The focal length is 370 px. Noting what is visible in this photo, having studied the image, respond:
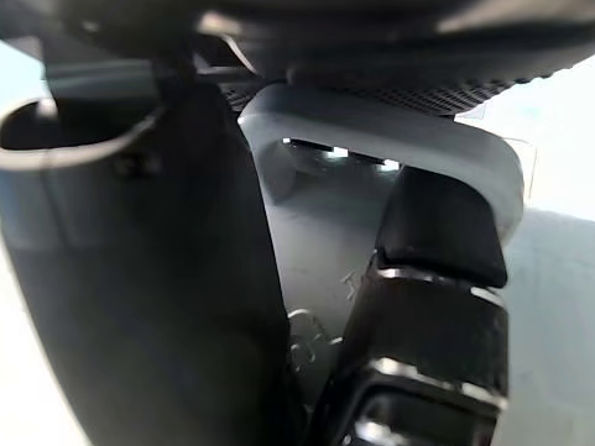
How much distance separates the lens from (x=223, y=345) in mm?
62

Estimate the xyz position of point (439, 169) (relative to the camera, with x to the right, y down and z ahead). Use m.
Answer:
(0.025, -0.009, 0.064)

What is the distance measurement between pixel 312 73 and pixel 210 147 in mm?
19

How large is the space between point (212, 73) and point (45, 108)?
0.076ft

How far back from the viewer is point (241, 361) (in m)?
0.064

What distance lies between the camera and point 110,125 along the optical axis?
0.178 ft

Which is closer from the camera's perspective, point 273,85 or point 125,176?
point 125,176

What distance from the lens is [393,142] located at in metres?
0.065

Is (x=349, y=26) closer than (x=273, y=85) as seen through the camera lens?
Yes

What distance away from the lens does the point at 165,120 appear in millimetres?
53

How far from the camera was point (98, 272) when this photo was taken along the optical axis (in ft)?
0.174

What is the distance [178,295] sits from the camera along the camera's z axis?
0.057 metres

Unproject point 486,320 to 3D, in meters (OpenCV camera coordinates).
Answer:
(0.031, 0.016, 0.058)

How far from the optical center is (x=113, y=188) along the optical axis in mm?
50

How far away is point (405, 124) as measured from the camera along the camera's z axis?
6.5cm

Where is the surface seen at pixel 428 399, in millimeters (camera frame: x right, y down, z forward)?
(19, 25, 52)

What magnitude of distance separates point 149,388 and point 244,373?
0.046 feet

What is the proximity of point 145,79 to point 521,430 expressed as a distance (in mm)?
102

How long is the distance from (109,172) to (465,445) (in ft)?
0.196

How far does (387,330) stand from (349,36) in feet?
0.142
